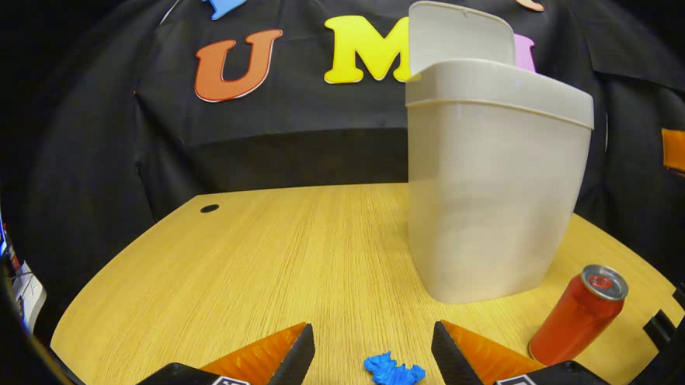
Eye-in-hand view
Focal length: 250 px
The wooden desk at pixel (286,254) vs the crumpled blue paper at pixel (394,373), which is nearer the lens?
The crumpled blue paper.
The surface at (485,281) vs the white bin at pixel (495,184), which is nearer the lens?
The white bin at pixel (495,184).
The surface at (364,314) vs the red pop can at pixel (578,317), which is nearer the lens?
The red pop can at pixel (578,317).
The surface at (364,358) vs the surface at (169,168), which is nearer the lens?
The surface at (364,358).
The surface at (325,80) vs the surface at (522,294), which is nearer the lens?
The surface at (522,294).
I want to know how far the surface at (190,287) is from the camera. A rough figure will do.
264 mm.
dist the wooden desk at pixel (286,254) to the red pop can at pixel (578,317)? A rough figure will do.
349 mm.
